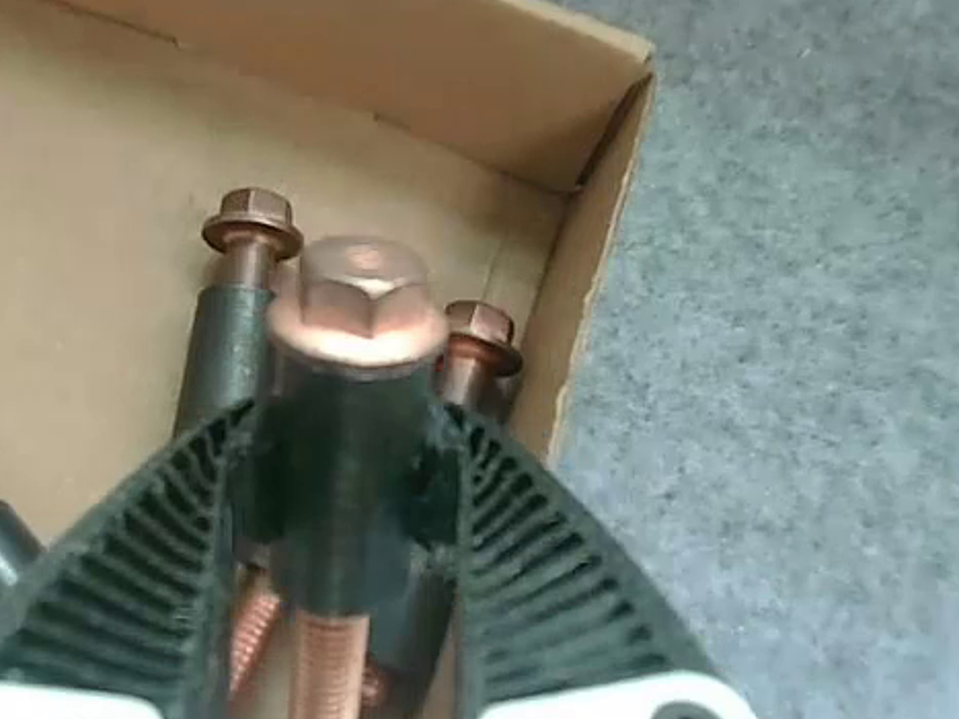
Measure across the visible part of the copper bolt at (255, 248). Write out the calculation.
Physical span ≈ 2.1 cm
Endpoints: (238, 189), (266, 285)
Span in the image = √((266 - 238)² + (285 - 189)²) = 100 px
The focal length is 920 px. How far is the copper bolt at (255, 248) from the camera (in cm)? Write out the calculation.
Distance from the camera = focal length · physical span / span in the image = 920 · 2.1 / 100 = 19.3 cm
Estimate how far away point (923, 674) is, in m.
0.18
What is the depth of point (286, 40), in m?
0.20
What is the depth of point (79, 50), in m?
0.22
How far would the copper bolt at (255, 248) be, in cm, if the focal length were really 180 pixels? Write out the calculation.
Distance from the camera = focal length · physical span / span in the image = 180 · 2.1 / 100 = 3.8 cm
